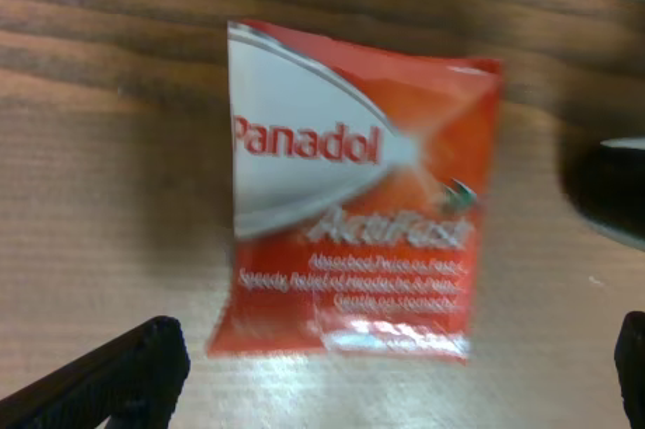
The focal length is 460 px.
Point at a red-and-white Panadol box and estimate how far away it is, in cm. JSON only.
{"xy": [363, 125], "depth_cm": 10.9}
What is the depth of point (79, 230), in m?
0.137
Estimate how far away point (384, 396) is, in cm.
15.7
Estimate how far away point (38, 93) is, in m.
0.132
